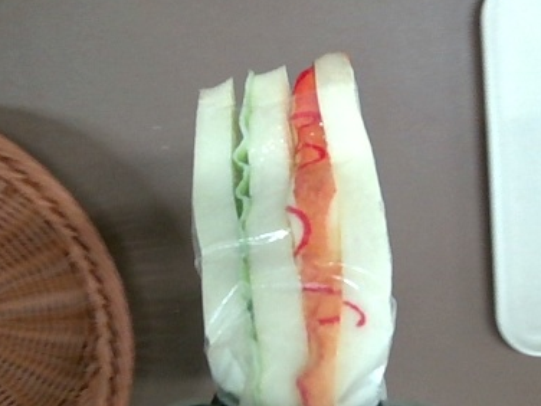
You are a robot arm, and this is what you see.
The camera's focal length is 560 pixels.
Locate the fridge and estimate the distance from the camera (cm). I can't see the fridge here.
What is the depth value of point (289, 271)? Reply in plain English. Estimated at 13 cm.
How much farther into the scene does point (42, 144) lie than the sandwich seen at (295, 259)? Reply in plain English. Something like 26 cm.
